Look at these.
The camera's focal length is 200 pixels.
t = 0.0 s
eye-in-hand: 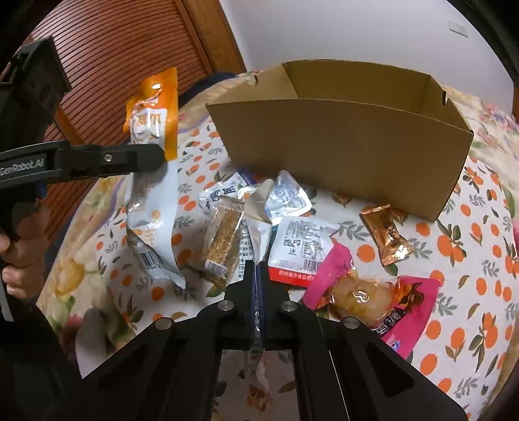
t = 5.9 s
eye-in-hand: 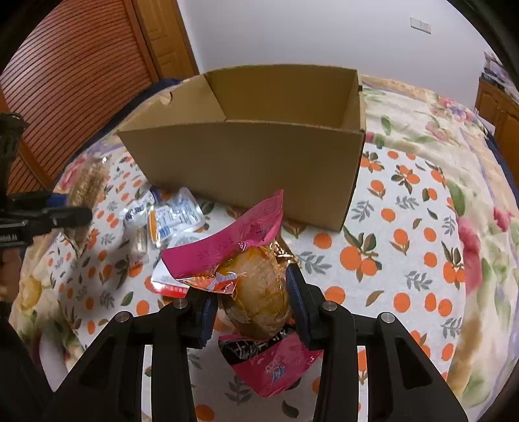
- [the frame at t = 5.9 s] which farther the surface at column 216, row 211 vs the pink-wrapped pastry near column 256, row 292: surface at column 216, row 211
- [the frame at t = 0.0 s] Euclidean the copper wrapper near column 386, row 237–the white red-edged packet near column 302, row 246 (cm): 8.9
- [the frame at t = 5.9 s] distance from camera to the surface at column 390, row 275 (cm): 16.5
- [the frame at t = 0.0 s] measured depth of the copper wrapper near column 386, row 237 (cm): 16.8
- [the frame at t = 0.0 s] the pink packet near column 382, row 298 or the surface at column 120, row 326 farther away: surface at column 120, row 326
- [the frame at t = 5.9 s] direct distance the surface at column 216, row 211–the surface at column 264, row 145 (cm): 13.0
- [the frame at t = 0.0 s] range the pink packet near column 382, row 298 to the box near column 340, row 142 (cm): 14.6
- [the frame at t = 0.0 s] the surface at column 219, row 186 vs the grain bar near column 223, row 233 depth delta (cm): 7.7
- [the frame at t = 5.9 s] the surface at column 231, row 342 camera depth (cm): 9.2
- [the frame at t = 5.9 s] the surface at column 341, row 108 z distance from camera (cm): 29.4
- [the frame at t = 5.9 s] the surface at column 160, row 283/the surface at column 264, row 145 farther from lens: surface at column 160, row 283
